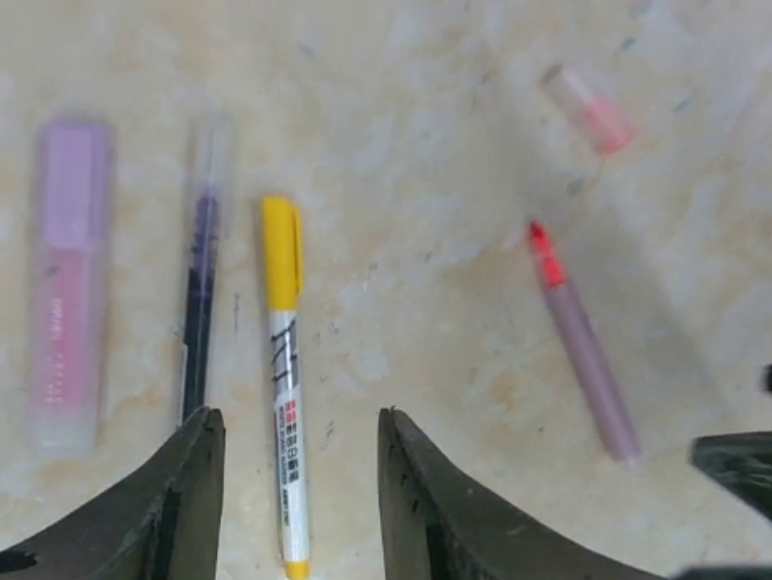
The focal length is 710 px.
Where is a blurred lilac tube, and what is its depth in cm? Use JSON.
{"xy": [66, 271], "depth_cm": 24.5}
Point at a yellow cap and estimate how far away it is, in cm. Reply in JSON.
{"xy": [280, 251], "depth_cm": 25.8}
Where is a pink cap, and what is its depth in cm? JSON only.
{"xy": [591, 109], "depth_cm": 28.4}
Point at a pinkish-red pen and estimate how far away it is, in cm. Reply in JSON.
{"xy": [585, 353], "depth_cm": 28.0}
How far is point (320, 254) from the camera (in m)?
0.27
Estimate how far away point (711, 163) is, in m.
0.29
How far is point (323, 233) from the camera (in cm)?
27.1
